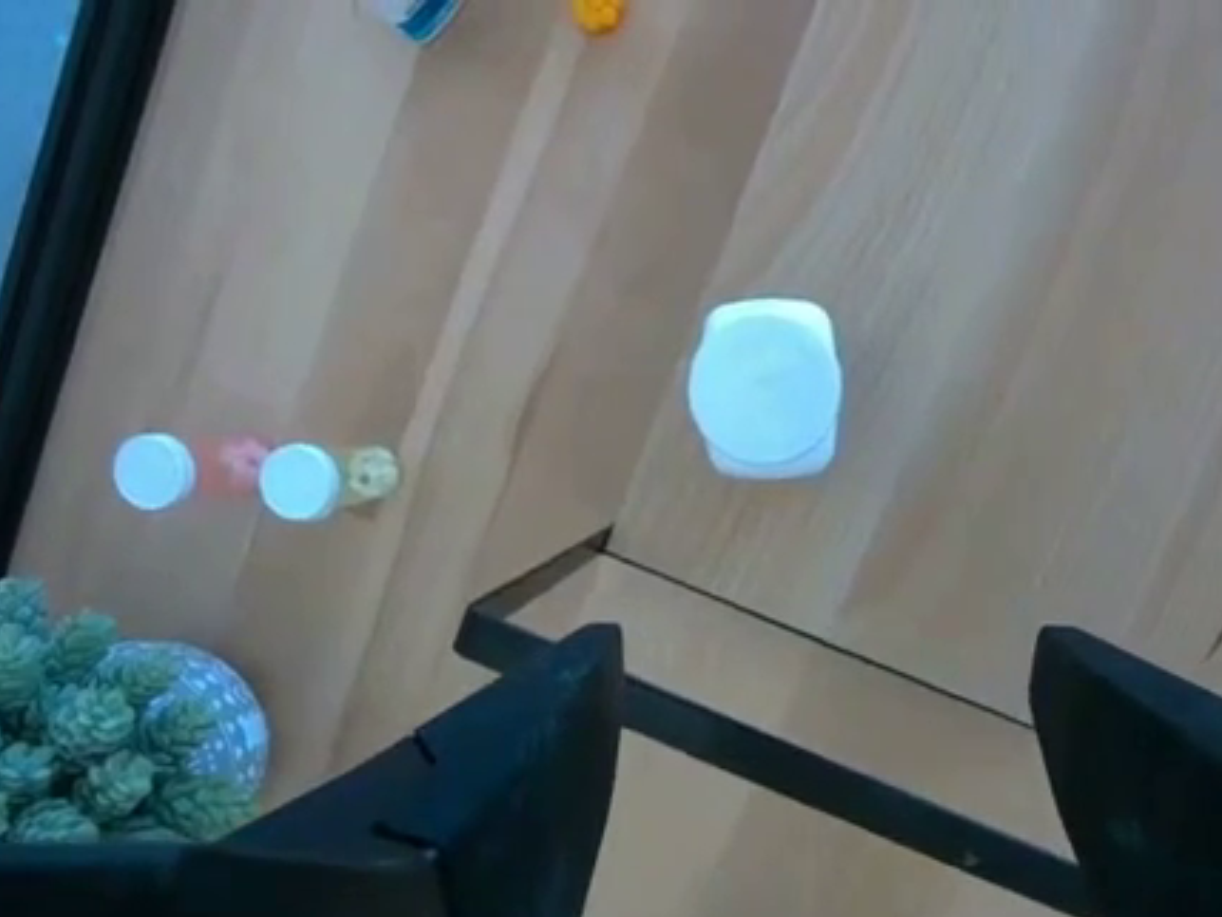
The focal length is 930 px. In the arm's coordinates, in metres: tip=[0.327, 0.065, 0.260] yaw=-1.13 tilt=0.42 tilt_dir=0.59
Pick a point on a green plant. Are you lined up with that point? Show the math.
Green plant: at (18, 710)
Going straight down, the gripper lands at: (812, 615)
Offset right in the image ≈ -0.258 m
Offset up in the image ≈ -0.029 m
Image right, in the arm's axes = (cos(yaw), sin(yaw)) = (cos(-1.13), sin(-1.13)) = (0.427, -0.904)
Image up, in the arm's axes = (-sin(yaw), cos(yaw)) = (0.904, 0.427)
Move = offset right * image right + offset up * image up = -0.258 * (0.427, -0.904) + (-0.029) * (0.904, 0.427) = (-0.136, 0.221) m
Goal = tip + move = (0.327, 0.065) + (-0.136, 0.221) = (0.191, 0.286) m
Distance to move = sqrt((-0.136)^2 + 0.221^2) = 0.259 m
Lined up (within 0.02 m)? 0.259 >= 0.02, so no
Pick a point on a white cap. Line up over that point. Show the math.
White cap: at (767, 385)
Going straight down, the gripper lands at: (812, 615)
Offset right in the image ≈ -0.011 m
Offset up in the image ≈ 0.063 m
Image right, in the arm's axes = (cos(yaw), sin(yaw)) = (cos(-1.13), sin(-1.13)) = (0.427, -0.904)
Image up, in the arm's axes = (-sin(yaw), cos(yaw)) = (0.904, 0.427)
Move = offset right * image right + offset up * image up = -0.011 * (0.427, -0.904) + 0.063 * (0.904, 0.427) = (0.052, 0.037) m
Goal = tip + move = (0.327, 0.065) + (0.052, 0.037) = (0.379, 0.102) m
Distance to move = sqrt(0.052^2 + 0.037^2) = 0.064 m
Lined up before moving (within 0.02 m)? 0.064 >= 0.02, so no
